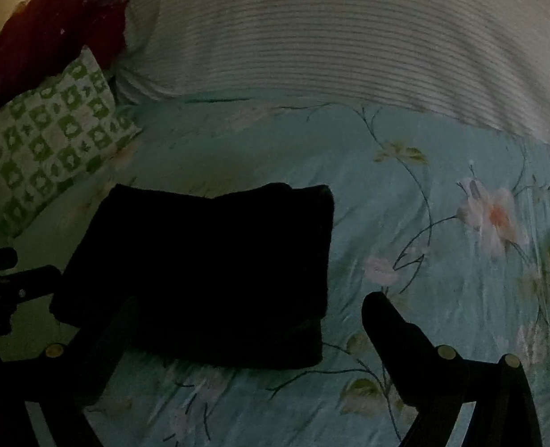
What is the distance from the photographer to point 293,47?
1.116 feet

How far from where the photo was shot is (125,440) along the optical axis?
0.454ft

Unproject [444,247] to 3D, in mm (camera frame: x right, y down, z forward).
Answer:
(164, 24, 229)

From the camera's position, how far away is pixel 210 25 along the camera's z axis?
0.35 m

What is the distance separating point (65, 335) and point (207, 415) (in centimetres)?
16.5

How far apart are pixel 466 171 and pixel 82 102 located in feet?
1.96

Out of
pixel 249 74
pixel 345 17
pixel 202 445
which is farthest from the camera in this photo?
pixel 249 74

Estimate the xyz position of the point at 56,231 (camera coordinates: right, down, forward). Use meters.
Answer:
(-0.309, 0.012, 0.301)

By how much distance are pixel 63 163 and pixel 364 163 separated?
46.3cm

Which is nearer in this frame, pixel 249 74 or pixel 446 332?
pixel 446 332

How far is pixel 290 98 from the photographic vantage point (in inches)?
15.12

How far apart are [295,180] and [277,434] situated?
0.25 metres

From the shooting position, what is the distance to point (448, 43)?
25.4cm

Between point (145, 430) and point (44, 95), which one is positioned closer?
point (145, 430)

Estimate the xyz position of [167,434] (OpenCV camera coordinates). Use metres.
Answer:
(-0.075, 0.156, 0.146)

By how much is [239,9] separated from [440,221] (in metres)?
0.39

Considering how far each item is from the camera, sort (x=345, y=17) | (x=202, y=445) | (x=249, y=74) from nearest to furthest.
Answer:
(x=202, y=445), (x=345, y=17), (x=249, y=74)

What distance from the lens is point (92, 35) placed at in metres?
0.33

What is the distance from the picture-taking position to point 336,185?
0.958 ft

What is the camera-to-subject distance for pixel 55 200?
0.34 metres

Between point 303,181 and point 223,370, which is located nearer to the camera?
point 223,370

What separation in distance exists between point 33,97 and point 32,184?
155 millimetres

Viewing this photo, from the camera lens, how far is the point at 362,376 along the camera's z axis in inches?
6.60
